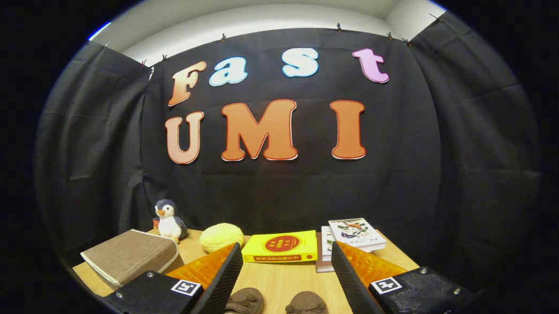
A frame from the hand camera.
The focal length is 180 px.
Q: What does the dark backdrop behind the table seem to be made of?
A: It seems to be made of black fabric, hung like a curtain.
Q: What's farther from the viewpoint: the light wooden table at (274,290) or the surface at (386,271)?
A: the light wooden table at (274,290)
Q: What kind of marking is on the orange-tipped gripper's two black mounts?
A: Each mount has a square black-and-white marker on it.
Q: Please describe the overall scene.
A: A wide fisheye view shows a wooden tabletop with a stuffed penguin, a brown boxy item, a rounded yellow object, a yellow box and a few other things on it. Behind it hangs a dark backdrop with large colourful letters spelling "Fast UMI". The two orange fingers of a gripper reach in from the bottom of the view.
